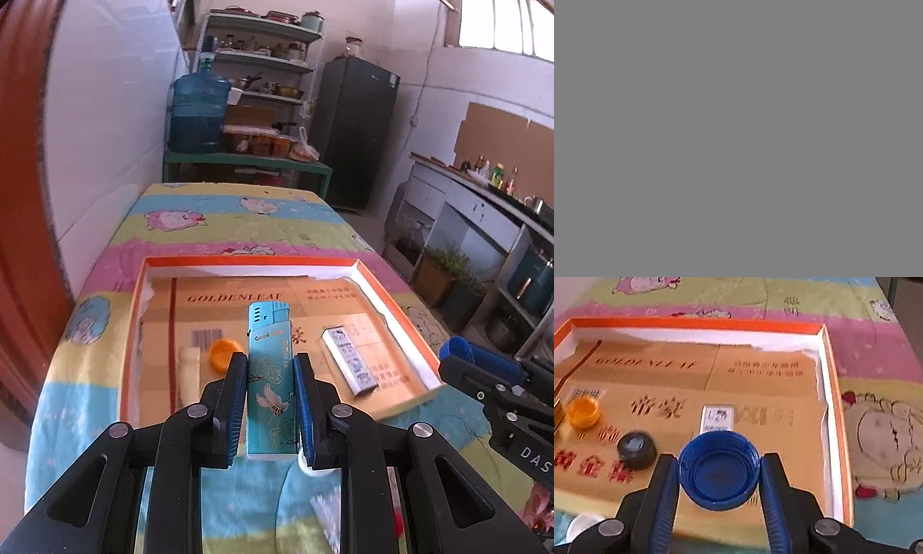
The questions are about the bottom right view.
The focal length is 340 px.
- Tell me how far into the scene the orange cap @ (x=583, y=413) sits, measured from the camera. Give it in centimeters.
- 27.6 centimeters
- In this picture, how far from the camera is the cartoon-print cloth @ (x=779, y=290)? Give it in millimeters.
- 501 millimeters
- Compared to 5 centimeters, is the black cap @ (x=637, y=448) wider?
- No
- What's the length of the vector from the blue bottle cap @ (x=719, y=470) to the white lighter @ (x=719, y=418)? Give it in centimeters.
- 13.9 centimeters
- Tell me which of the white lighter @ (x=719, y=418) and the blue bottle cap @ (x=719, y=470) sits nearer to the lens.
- The blue bottle cap
